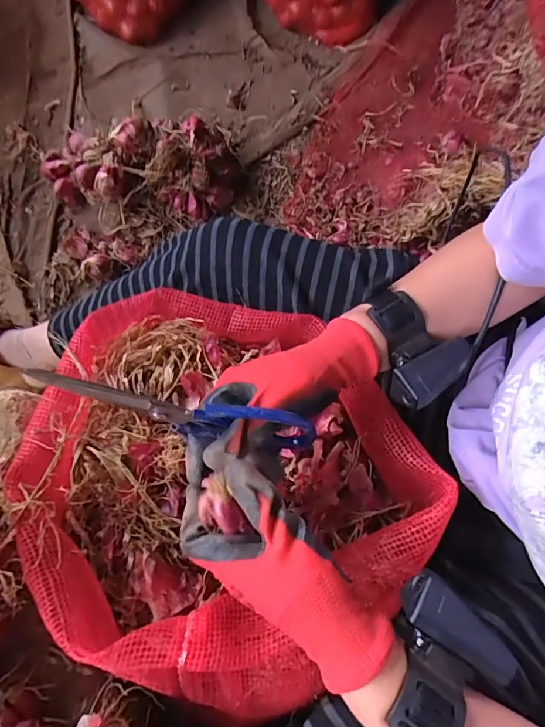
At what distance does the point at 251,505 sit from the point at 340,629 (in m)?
0.088

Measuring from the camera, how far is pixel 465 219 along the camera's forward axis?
69.4 cm

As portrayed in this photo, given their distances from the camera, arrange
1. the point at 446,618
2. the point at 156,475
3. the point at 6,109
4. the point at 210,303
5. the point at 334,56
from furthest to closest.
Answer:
1. the point at 334,56
2. the point at 6,109
3. the point at 210,303
4. the point at 156,475
5. the point at 446,618

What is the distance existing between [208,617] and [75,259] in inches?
26.43

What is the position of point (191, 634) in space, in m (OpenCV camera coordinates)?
(-0.056, 0.189, 0.301)

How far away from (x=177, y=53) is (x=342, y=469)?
3.294ft

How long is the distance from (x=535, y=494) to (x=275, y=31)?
1.183 meters

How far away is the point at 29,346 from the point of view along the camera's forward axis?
0.637m

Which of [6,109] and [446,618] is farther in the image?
[6,109]

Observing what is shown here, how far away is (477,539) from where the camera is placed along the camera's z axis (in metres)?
0.398

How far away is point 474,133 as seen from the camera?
942 mm

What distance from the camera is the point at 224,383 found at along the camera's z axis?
1.092ft

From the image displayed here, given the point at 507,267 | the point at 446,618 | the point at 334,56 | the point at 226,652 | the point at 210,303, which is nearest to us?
the point at 446,618

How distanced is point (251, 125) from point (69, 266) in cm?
48.2

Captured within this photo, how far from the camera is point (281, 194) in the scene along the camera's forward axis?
0.864m

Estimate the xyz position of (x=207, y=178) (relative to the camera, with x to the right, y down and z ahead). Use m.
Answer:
(-0.115, -0.326, 0.758)

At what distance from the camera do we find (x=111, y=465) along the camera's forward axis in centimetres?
37.6

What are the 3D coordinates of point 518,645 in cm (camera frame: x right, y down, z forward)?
(17.8, 20.4, 31.1)

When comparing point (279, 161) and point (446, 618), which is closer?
point (446, 618)

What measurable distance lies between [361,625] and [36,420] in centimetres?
30.0

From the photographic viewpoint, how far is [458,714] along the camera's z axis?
0.787 ft

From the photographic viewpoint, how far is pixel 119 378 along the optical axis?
40.6 cm

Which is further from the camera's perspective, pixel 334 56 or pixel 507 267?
pixel 334 56
